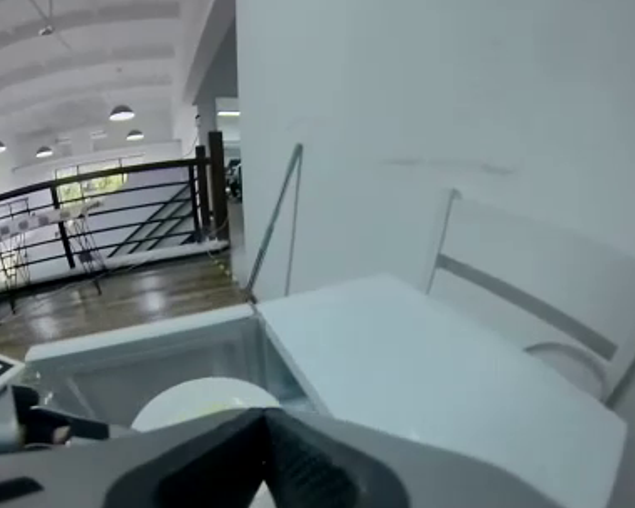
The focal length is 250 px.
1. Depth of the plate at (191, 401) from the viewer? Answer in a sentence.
From the lens, the plate at (191, 401) is about 23 centimeters away.
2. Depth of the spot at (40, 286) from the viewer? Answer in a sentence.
From the lens, the spot at (40, 286) is about 160 centimeters away.
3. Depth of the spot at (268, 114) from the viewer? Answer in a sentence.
From the lens, the spot at (268, 114) is about 102 centimeters away.
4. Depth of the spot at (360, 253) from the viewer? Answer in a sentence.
From the lens, the spot at (360, 253) is about 67 centimeters away.
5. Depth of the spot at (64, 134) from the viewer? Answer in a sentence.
From the lens, the spot at (64, 134) is about 346 centimeters away.
